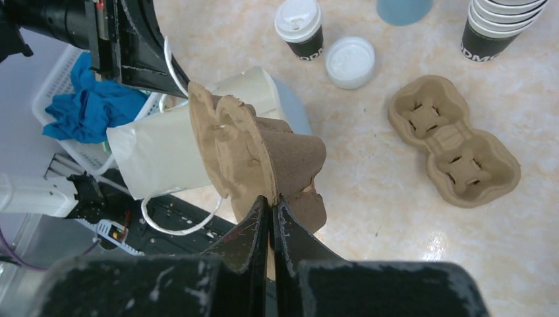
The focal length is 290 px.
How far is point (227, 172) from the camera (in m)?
0.178
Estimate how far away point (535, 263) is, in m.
0.428
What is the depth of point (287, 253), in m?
0.076
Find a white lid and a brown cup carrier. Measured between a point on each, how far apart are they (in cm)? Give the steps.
White lid: pixel (350, 55), depth ≈ 55.0 cm
Brown cup carrier: pixel (472, 165), depth ≈ 45.2 cm
Gap across the image ≈ 27.1 cm
Depth gap = 55.0 - 45.2 = 9.8 cm
Straight-line distance = √(gap across the image² + depth gap²) = √(27.1² + 9.8²) = 28.8 cm
